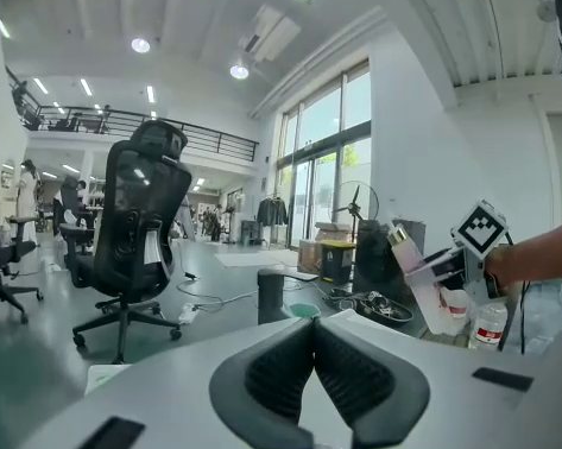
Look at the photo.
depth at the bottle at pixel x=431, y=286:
22.5 centimetres
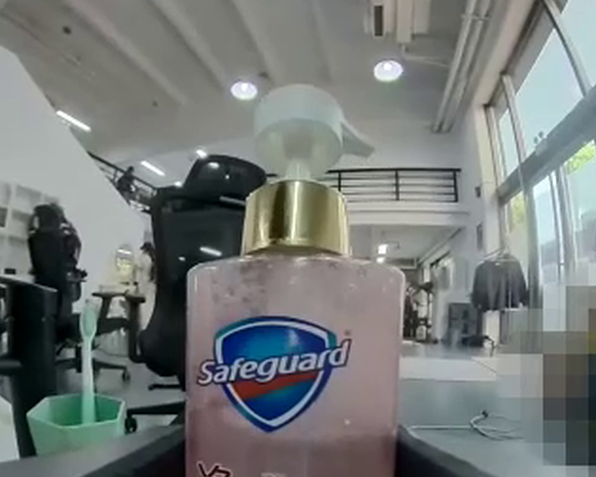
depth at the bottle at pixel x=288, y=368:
6.5 centimetres
